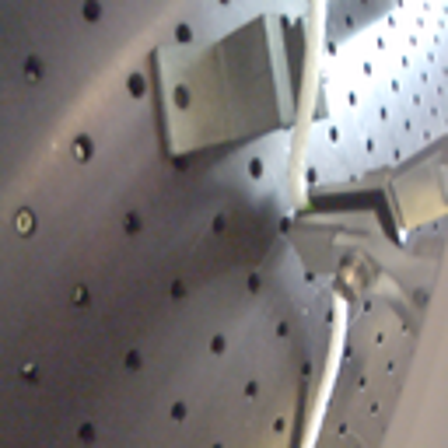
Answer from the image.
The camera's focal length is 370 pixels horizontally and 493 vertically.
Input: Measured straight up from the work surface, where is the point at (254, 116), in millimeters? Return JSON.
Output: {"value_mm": 17}
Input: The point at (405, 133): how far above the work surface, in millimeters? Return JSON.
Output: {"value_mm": 0}
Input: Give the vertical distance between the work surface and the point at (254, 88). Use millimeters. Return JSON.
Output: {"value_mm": 19}
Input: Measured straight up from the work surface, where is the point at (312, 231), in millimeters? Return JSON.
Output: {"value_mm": 29}
